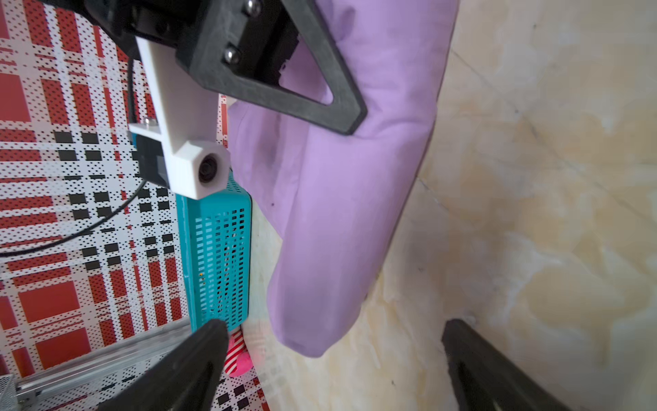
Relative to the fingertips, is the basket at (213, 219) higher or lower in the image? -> Higher
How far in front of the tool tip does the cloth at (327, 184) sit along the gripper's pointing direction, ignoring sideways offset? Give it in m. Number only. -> 0.046
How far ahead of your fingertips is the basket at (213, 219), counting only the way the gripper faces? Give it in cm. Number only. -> 25.4
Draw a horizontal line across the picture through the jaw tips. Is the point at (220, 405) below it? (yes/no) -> Yes
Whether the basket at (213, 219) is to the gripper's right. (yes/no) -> No
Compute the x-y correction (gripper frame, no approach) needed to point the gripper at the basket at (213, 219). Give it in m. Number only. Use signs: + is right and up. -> -0.188, -0.098
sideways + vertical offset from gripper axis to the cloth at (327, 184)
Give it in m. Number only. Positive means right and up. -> -0.002, 0.043
